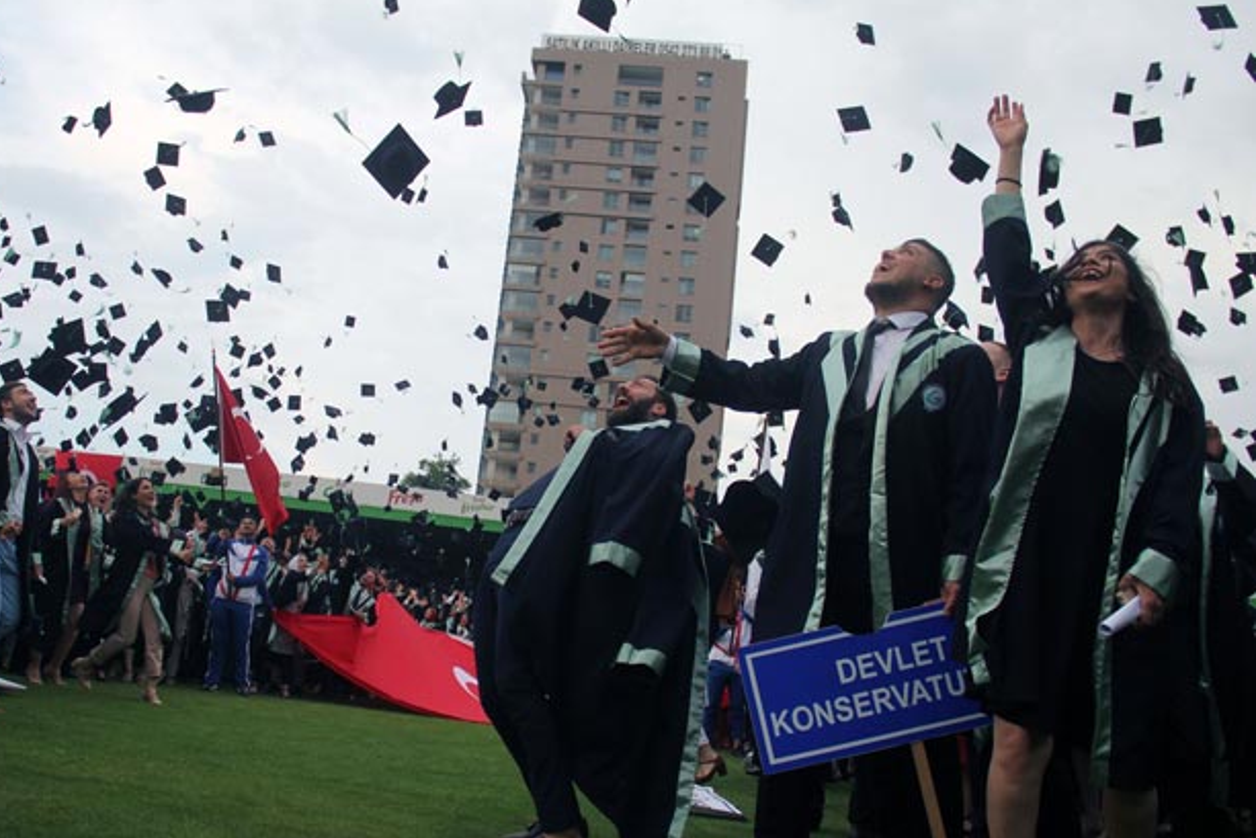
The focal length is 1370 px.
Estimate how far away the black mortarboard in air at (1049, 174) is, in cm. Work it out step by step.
Edges: (1049, 148), (1046, 193)
Physical size: about 28.2 cm
Size in the image = sqrt((1049 - 1046)^2 + (193 - 148)^2) = 45 px
Distance = focal length * physical size / size in the image = 1370 * 28.2 / 45 = 858.5 cm
